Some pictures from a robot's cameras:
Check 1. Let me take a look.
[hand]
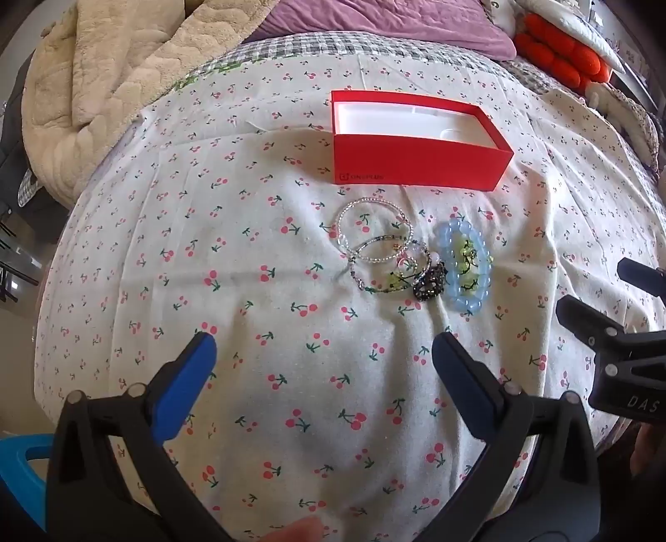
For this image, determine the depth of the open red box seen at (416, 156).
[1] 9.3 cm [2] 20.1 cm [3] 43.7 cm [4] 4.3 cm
[2]
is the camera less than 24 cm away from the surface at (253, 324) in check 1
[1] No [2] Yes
[2]
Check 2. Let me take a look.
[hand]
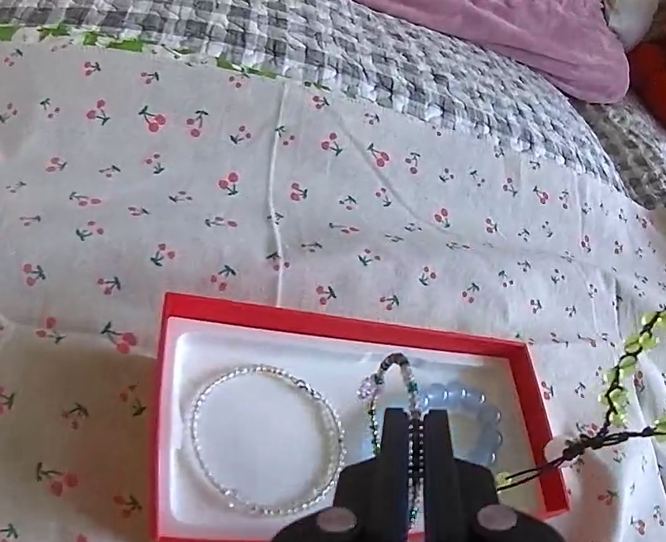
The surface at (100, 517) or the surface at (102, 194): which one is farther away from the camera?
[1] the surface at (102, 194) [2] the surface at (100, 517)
[1]
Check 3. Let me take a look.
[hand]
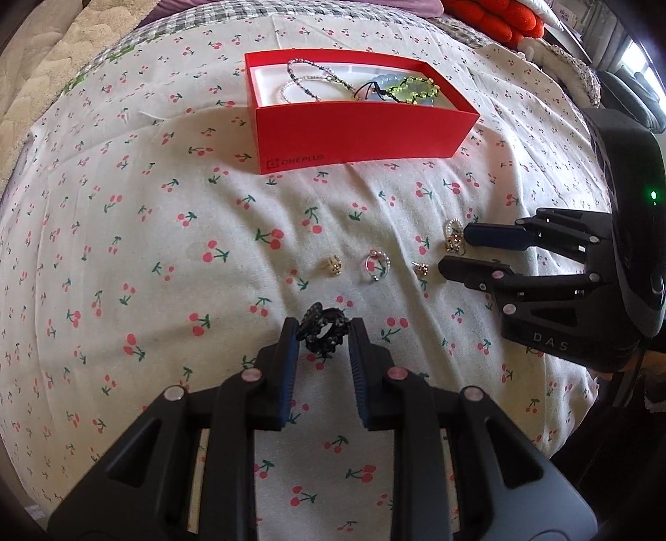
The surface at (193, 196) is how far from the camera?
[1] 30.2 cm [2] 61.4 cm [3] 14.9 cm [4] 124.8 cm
[3]
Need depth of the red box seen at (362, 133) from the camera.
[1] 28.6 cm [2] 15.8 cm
[2]
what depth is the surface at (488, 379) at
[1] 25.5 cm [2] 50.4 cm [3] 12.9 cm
[3]
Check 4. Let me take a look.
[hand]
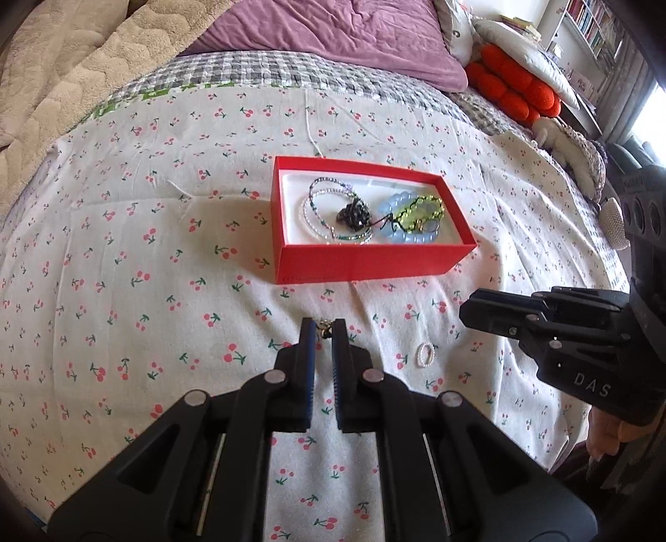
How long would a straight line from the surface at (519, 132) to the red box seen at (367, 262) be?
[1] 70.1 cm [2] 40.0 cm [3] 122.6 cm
[1]
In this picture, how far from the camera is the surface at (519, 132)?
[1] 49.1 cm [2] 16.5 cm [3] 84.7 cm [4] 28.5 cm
[1]
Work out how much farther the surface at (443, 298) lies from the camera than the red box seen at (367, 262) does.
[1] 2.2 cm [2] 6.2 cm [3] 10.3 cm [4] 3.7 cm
[4]
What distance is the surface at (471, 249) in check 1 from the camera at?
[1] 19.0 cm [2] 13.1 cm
[1]
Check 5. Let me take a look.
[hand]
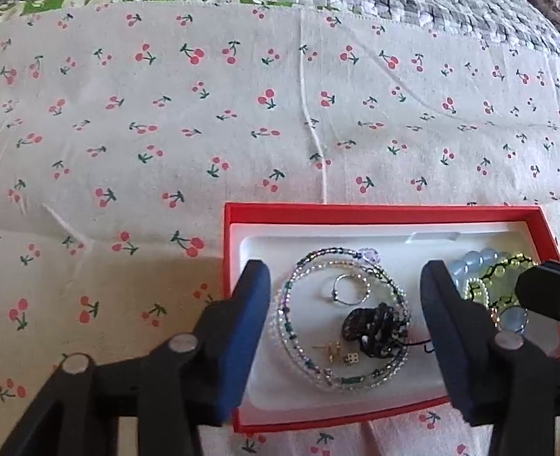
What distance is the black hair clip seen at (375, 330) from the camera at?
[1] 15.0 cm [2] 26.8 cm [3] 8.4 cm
[1]
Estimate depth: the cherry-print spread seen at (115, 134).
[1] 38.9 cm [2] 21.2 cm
[2]
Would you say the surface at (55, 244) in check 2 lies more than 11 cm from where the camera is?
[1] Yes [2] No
[1]
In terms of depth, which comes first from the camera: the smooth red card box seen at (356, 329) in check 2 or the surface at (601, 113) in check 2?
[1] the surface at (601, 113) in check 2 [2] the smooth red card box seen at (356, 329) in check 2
[2]
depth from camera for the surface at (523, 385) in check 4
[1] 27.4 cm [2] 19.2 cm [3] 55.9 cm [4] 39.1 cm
[2]
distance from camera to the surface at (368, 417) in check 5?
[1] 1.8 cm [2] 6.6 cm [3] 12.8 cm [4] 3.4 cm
[3]
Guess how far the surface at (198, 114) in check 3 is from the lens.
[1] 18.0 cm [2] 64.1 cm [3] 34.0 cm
[1]
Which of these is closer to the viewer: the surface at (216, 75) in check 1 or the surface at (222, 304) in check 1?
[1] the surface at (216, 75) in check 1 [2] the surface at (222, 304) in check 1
[2]
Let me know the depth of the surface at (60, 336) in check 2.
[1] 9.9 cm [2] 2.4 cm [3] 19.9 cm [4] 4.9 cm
[3]
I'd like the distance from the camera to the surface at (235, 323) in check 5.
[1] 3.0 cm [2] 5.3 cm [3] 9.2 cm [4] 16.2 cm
[3]
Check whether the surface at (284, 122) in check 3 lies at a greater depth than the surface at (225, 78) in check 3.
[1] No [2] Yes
[1]
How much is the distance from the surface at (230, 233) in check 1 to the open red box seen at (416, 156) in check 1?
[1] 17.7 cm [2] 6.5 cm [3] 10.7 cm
[1]
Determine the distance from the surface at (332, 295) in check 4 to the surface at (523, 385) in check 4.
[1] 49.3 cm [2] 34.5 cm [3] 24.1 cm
[3]
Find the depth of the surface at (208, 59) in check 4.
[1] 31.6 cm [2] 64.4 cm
[1]
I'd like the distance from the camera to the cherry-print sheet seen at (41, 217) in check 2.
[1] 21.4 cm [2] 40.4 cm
[1]
